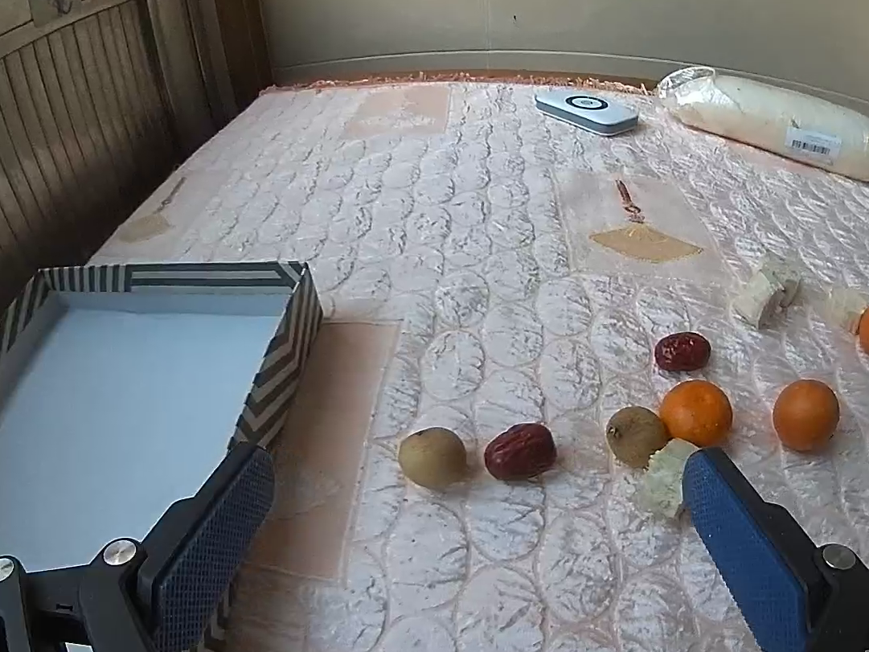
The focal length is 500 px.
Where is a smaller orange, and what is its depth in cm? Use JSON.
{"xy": [695, 414], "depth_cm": 18.2}
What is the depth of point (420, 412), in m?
0.213
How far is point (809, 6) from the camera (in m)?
0.568
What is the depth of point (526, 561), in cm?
16.3
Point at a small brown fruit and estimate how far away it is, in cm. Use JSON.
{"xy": [633, 432], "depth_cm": 18.3}
